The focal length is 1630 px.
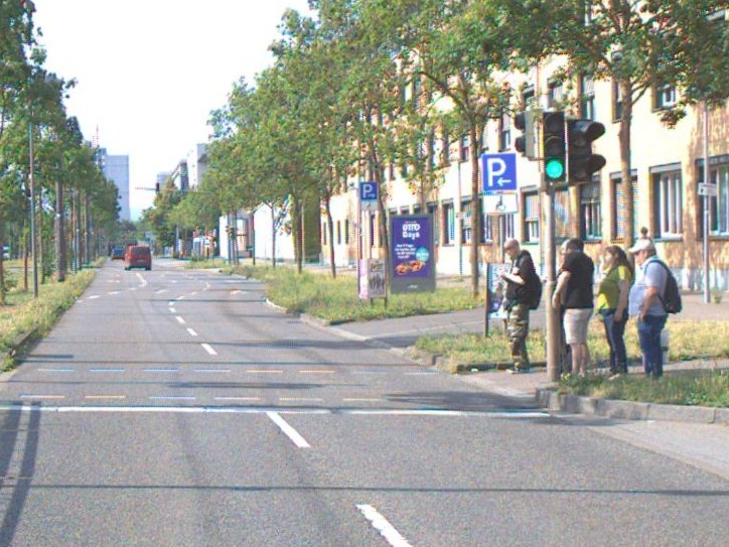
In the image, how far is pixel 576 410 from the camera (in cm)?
1698

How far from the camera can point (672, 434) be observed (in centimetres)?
1493

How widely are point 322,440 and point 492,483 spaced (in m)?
2.73

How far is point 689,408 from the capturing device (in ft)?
51.0

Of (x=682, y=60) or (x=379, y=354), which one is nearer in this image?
(x=379, y=354)

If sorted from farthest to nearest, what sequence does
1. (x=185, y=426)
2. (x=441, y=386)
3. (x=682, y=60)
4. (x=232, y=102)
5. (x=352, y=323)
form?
1. (x=232, y=102)
2. (x=352, y=323)
3. (x=682, y=60)
4. (x=441, y=386)
5. (x=185, y=426)

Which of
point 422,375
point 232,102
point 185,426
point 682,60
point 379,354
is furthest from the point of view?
point 232,102

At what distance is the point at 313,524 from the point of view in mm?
9618

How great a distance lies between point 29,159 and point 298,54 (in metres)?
9.42

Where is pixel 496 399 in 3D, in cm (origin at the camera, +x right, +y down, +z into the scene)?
(146, 134, 1864)

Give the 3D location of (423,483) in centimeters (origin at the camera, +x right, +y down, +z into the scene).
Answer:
(40, 138, 1140)

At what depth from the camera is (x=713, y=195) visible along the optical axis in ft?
124

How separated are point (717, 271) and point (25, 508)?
35464 mm

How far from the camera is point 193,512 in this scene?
982 centimetres

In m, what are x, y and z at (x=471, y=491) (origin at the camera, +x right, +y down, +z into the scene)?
(0.71, 1.40, 11.22)

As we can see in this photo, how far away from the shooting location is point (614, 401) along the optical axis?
54.4 feet

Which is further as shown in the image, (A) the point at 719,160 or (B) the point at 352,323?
(A) the point at 719,160

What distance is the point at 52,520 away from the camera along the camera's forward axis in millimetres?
9483

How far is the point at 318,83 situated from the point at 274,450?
45.6 m

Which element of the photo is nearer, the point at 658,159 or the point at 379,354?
the point at 379,354

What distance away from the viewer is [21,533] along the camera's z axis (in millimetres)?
9005

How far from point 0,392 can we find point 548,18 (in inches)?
552

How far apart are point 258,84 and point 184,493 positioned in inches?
2233
